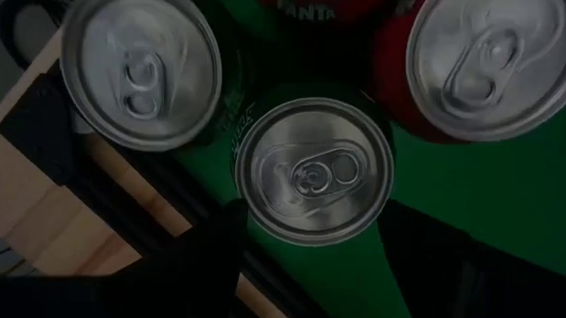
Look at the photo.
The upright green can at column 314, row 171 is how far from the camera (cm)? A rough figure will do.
I'd say 11 centimetres.
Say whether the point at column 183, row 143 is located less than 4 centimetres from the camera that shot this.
no
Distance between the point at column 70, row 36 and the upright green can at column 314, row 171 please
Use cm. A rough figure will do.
roughly 10 centimetres
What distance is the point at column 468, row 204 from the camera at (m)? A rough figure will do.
0.23 metres from the camera.
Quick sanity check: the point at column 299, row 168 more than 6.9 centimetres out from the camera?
yes
